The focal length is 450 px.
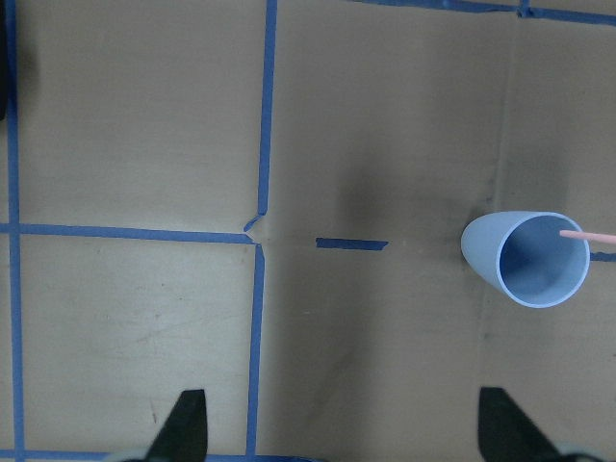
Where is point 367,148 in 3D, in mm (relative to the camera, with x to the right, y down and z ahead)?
(55, -82, 444)

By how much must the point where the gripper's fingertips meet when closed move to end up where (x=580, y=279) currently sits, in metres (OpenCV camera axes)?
(0.211, -0.018, 0.208)

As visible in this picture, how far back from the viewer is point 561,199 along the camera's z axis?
18.23 inches

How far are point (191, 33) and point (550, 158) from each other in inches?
14.86

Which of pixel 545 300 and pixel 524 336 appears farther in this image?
pixel 524 336

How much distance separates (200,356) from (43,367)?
0.524 ft

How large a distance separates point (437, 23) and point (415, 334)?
0.314m

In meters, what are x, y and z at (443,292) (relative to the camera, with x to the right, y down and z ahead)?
(0.138, 0.065, 0.468)

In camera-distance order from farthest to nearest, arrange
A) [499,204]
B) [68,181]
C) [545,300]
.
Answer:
[499,204], [68,181], [545,300]

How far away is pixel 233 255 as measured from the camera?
17.73 inches

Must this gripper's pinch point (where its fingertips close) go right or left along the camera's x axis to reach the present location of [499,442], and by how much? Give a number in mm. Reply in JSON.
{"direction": "right", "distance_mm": 43}

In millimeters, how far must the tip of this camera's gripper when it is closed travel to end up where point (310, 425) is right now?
353

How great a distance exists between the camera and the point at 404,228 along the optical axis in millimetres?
457

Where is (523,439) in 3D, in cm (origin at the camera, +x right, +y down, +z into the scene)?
(5.4, 5.4, 11.4)

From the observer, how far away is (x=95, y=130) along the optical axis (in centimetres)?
42.7

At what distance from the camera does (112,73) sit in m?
0.421

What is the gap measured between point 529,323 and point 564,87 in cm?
24.8

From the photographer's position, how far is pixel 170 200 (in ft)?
1.444

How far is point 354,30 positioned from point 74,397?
0.467m

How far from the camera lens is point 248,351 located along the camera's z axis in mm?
464

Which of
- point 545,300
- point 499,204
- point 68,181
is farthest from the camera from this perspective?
point 499,204

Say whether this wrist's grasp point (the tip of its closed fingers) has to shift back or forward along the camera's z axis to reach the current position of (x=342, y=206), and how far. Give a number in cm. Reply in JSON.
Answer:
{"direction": "forward", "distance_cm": 29.0}

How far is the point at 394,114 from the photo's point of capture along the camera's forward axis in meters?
0.441

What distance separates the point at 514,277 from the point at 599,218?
124mm

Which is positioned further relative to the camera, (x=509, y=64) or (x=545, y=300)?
(x=509, y=64)

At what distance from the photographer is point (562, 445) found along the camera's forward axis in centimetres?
49.9

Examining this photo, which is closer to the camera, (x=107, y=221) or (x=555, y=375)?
(x=107, y=221)
